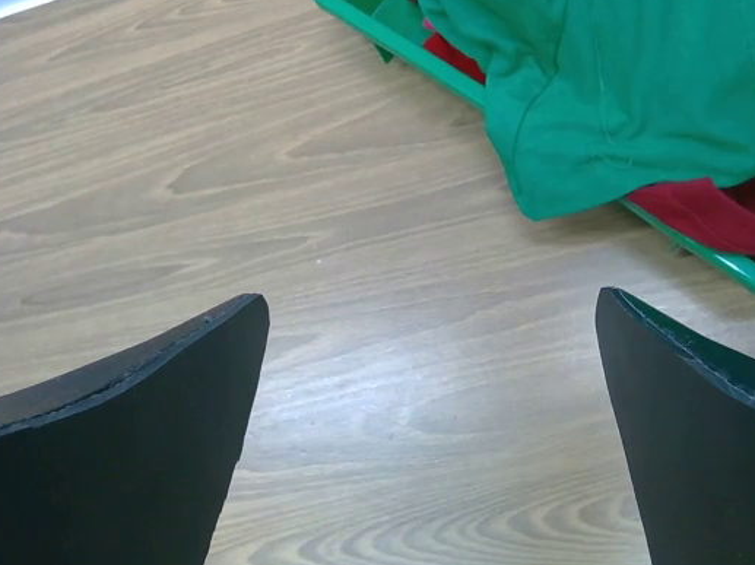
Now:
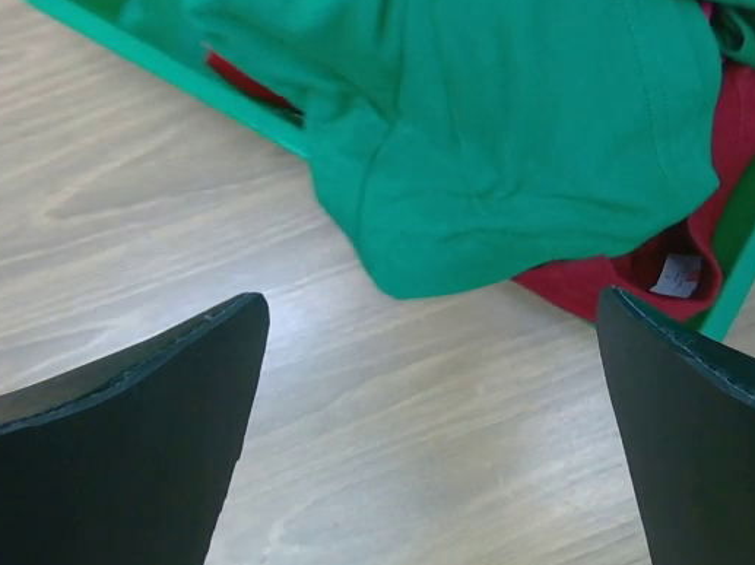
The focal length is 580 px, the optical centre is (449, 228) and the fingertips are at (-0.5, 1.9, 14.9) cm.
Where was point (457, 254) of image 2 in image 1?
[588, 175]
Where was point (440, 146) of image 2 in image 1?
[584, 97]
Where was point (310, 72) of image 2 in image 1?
[498, 34]
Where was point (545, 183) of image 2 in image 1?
[664, 122]
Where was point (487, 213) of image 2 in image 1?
[615, 144]
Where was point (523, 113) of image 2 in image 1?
[650, 62]
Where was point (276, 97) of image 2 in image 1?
[471, 62]
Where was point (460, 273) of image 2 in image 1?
[589, 191]
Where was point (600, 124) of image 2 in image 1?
[711, 73]
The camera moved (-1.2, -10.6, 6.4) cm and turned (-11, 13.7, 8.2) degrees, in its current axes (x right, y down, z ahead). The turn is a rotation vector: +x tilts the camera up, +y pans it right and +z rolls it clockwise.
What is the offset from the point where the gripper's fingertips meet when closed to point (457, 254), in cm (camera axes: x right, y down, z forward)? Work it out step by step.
In image 1: (588, 175)
Lens distortion: small
With the camera's turn undone = (588, 175) rotated by (11, -13.7, -8.2) degrees = (432, 52)
Shift in y = 52 − 254 = -202 px
Pixels from centre = 52 − 228 = -176 px
Depth = (focal length × move down − pixels from centre × move ahead) ÷ shift = (580 × (-10.6) − (-176) × 6.4) ÷ (-202) = (-6148 − (-1126.4)) ÷ (-202) = -5021.6 ÷ (-202) = 24.9 cm
Right of the camera = (x − centre x) × depth ÷ focal length = (457 − 449) × 24.9 ÷ 580 = 0.3 cm
Down from the camera = (y − centre y) × depth ÷ focal length = (254 − 228) × 24.9 ÷ 580 = 1.1 cm
From the fingertips = (right, down, depth) − fingertips = (0.3, 1.1, 24.9) − (-0.5, 1.9, 14.9) = (0.8, -0.8, 10.0) cm
Is that point where the fingertips would close? no
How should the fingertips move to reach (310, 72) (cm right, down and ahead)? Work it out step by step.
In image 1: (498, 34)
Lens distortion: small
With the camera's turn undone = (498, 34) rotated by (11, -13.7, -8.2) degrees = (317, -100)
Shift in y = -100 − 72 = -172 px
Pixels from centre = -100 − 228 = -328 px
Depth = (focal length × move down − pixels from centre × move ahead) ÷ shift = (580 × (-10.6) − (-328) × 6.4) ÷ (-172) = (-6148 − (-2099.2)) ÷ (-172) = -4048.8 ÷ (-172) = 23.5 cm
Right of the camera = (x − centre x) × depth ÷ focal length = (310 − 449) × 23.5 ÷ 580 = -5.6 cm
Down from the camera = (y − centre y) × depth ÷ focal length = (72 − 228) × 23.5 ÷ 580 = -6.3 cm
From the fingertips = (right, down, depth) − fingertips = (-5.6, -6.3, 23.5) − (-0.5, 1.9, 14.9) = (-5.1, -8.2, 8.6) cm
Is that point where the fingertips would close? no
